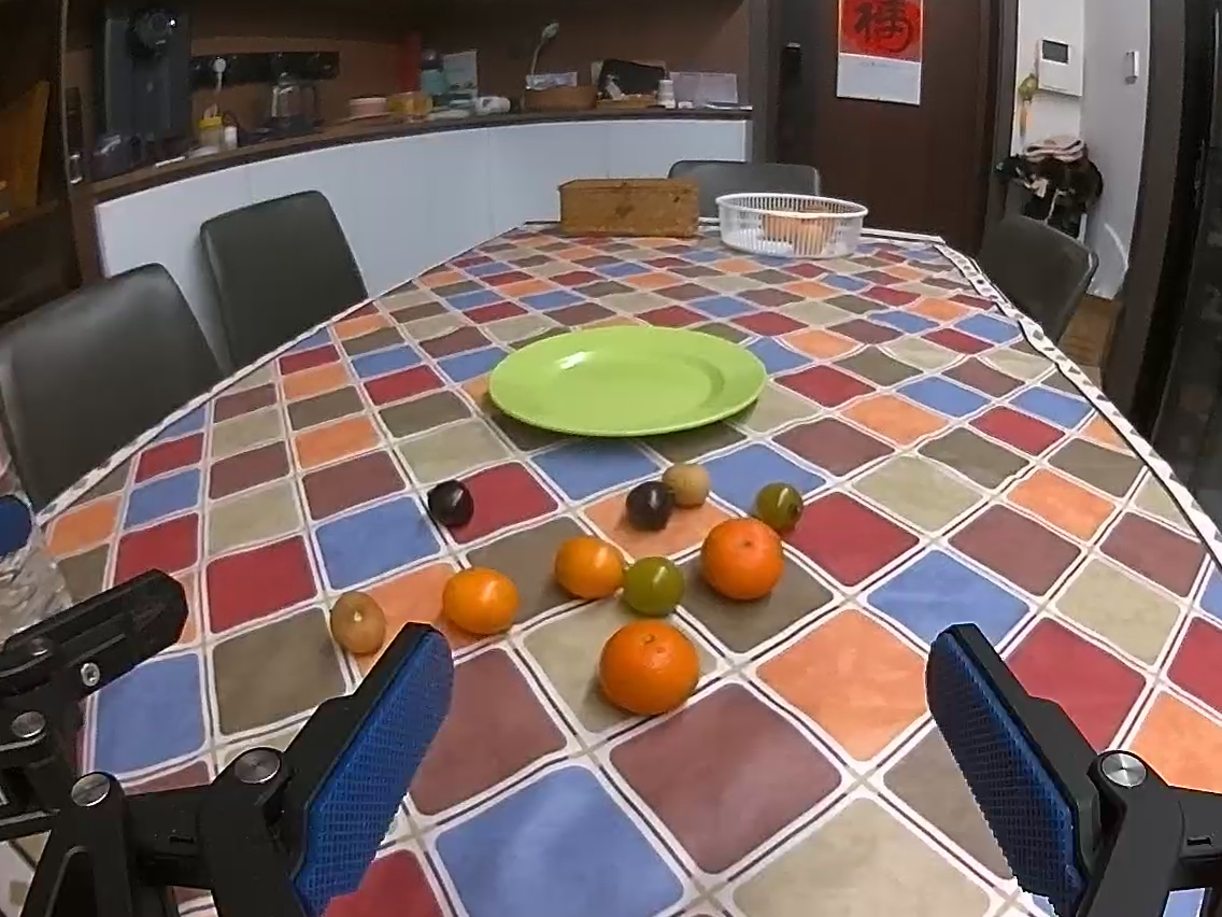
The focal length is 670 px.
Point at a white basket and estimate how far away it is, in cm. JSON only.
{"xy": [772, 225], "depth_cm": 101.5}
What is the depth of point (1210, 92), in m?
1.291
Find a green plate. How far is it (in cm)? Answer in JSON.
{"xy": [616, 381], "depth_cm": 54.9}
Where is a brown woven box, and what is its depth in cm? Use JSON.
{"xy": [593, 206], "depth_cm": 115.6}
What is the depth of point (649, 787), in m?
0.224
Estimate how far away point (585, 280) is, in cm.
88.4
